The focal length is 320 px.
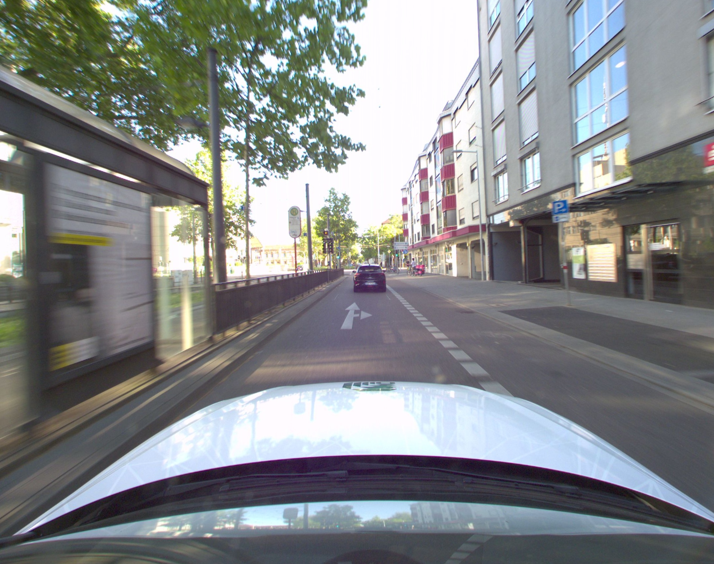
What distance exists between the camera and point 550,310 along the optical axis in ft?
29.6

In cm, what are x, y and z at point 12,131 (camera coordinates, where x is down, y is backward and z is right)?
(-112, -240, -258)

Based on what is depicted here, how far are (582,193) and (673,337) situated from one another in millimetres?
8340

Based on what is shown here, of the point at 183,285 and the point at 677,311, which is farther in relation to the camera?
the point at 677,311

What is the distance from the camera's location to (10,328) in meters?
8.83

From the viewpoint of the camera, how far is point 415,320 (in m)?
8.42

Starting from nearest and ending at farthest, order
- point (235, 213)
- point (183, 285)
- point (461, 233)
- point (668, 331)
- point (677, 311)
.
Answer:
point (183, 285), point (668, 331), point (677, 311), point (461, 233), point (235, 213)

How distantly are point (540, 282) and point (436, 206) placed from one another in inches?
755

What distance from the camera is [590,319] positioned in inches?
294

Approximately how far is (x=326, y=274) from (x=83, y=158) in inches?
683

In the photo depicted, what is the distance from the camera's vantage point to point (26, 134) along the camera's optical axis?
2490mm

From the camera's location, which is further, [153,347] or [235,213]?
[235,213]

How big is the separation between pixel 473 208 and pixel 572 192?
1135cm

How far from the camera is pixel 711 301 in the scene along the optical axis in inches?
303

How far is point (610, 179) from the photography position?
10.5 meters

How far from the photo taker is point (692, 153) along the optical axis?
7.81 m

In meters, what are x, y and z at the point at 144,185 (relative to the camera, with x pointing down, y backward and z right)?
(-1.30, -4.35, -2.88)

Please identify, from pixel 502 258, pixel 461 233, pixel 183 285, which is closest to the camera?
pixel 183 285

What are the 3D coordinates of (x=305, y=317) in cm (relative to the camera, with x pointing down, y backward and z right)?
(93, -891, -140)

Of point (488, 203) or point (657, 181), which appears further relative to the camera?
point (488, 203)

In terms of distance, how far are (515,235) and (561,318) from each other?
574 inches

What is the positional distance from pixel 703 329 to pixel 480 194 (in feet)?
57.3

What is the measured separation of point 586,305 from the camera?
30.6 feet
